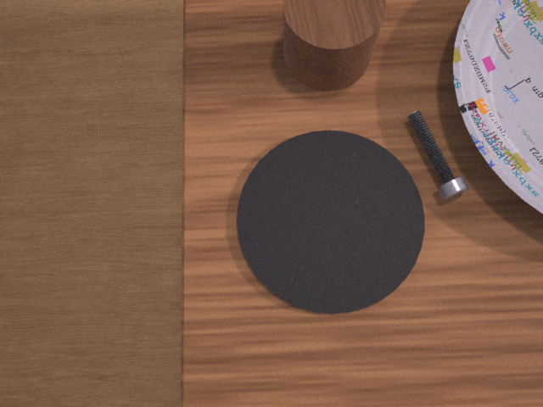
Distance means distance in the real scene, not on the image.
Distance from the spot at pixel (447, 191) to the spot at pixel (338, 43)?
96 mm
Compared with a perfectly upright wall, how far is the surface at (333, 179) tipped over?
90 degrees
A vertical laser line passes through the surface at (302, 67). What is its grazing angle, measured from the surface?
0 degrees
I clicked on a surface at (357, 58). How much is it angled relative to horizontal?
90 degrees
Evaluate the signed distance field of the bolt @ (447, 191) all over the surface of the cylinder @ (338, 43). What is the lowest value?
37 mm
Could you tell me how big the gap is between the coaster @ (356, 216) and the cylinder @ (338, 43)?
26 mm
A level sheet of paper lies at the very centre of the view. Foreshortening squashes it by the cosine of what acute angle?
14 degrees
